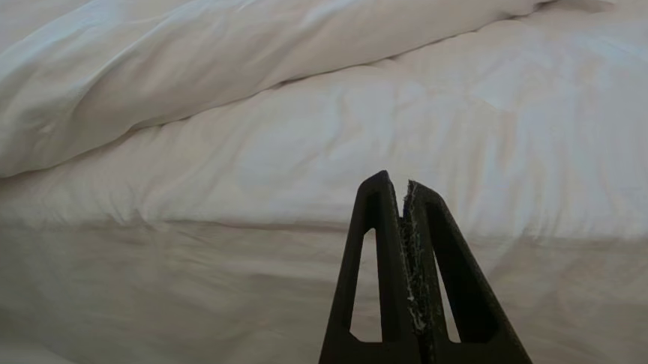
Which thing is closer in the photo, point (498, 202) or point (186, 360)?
point (498, 202)

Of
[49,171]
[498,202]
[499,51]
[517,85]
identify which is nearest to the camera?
[498,202]

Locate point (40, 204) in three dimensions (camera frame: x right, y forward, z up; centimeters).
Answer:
(-22.1, 40.1, -1.8)

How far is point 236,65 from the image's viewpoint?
412 mm

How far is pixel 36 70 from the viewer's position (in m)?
0.36

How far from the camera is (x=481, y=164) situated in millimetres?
374

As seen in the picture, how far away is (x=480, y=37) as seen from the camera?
0.51 metres

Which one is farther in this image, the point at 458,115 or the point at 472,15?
the point at 472,15

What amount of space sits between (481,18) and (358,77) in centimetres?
17.4

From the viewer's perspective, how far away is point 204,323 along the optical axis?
43.6cm

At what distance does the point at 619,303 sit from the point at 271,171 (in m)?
0.30

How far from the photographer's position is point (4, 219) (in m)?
0.41

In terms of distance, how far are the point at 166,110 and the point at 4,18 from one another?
125 mm

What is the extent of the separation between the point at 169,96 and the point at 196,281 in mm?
151

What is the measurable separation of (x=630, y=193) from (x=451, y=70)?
0.642ft

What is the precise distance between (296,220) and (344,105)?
11.1cm

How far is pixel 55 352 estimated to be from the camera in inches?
19.76

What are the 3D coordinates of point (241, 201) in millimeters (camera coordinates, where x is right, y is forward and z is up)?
(-62, 381, -16)

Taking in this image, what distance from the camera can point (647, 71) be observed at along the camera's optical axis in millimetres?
457

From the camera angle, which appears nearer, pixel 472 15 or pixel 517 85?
pixel 517 85

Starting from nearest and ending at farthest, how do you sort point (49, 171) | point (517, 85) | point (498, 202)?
point (498, 202) → point (49, 171) → point (517, 85)

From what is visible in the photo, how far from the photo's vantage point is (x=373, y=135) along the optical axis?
1.291ft

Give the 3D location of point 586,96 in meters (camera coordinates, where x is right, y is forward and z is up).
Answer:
(0.239, 0.427, 0.077)
